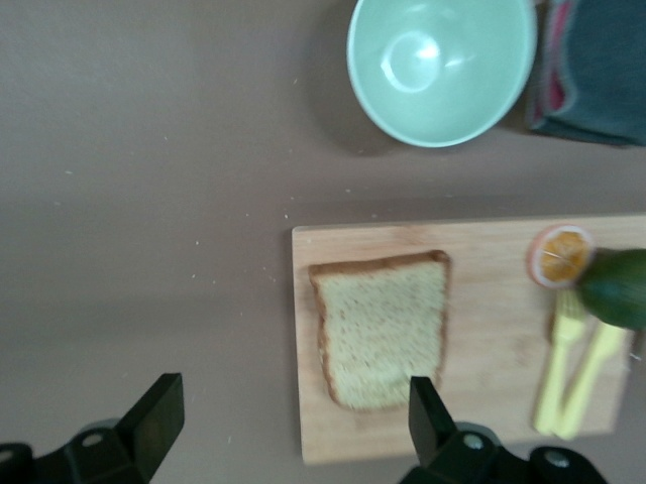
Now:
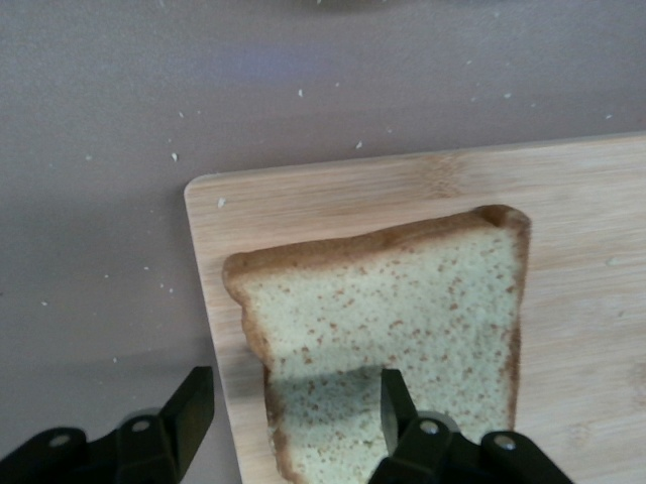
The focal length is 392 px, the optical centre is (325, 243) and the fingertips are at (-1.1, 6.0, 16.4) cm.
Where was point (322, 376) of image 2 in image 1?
[348, 326]
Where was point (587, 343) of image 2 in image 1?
[489, 325]
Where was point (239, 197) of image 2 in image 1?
[317, 238]
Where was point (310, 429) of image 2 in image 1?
[340, 353]
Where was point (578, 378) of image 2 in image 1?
[484, 344]
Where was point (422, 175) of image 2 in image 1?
[403, 234]
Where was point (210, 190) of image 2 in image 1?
[305, 234]
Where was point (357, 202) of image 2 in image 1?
[371, 244]
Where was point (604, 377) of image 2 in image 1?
[499, 345]
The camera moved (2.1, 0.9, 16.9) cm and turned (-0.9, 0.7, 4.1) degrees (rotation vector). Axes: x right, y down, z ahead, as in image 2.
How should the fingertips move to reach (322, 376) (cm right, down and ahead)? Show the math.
Same point in image 1: (348, 326)
Lens distortion: small
Corrected for the turn = (348, 326) rotated by (0.9, -0.7, -4.1) degrees = (349, 318)
Disparity in y = 318 − 376 = -58 px
Pixels from centre = 318 − 243 = 75 px
Depth = (focal length × move down − pixels from centre × move ahead) ÷ disparity = (392 × 0.9 − 75 × 16.9) ÷ (-58) = (352.8 − 1267.5) ÷ (-58) = -914.7 ÷ (-58) = 15.8 cm
Right of the camera = (x − centre x) × depth ÷ focal length = (322 − 325) × 15.8 ÷ 392 = -0.1 cm
Down from the camera = (y − centre y) × depth ÷ focal length = (376 − 243) × 15.8 ÷ 392 = 5.4 cm
Offset = (right, down, depth) − fingertips = (-0.1, 5.4, 15.8) − (-1.1, 6.0, 16.4) = (1.0, -0.6, -0.6) cm
Between the fingers? yes
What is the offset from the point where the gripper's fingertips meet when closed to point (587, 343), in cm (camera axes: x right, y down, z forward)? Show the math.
Same point in image 1: (489, 325)
Lens distortion: small
Corrected for the turn = (489, 325) rotated by (0.9, -0.7, -4.1) degrees = (488, 307)
Disparity in x = 488 − 587 = -99 px
Pixels from centre = 488 − 325 = 163 px
Depth = (focal length × move right − pixels from centre × move ahead) ÷ disparity = (392 × 2.1 − 163 × 16.9) ÷ (-99) = (823.2 − 2754.7) ÷ (-99) = -1931.5 ÷ (-99) = 19.5 cm
Right of the camera ≈ 13.2 cm
Down from the camera ≈ 5.0 cm
Offset = (right, down, depth) − fingertips = (13.2, 5.0, 19.5) − (-1.1, 6.0, 16.4) = (14.3, -1.0, 3.1) cm
Between the fingers? no
